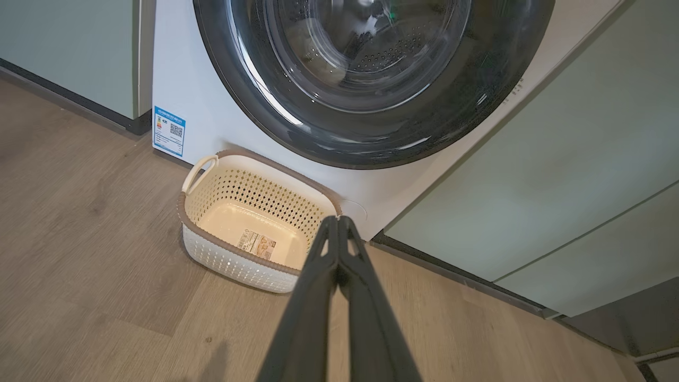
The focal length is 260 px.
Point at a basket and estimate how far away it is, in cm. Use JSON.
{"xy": [253, 207], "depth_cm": 64.0}
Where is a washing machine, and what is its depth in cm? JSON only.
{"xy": [359, 88], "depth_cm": 45.4}
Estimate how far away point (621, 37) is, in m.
0.335
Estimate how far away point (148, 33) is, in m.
0.439
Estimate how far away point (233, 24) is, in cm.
38.2
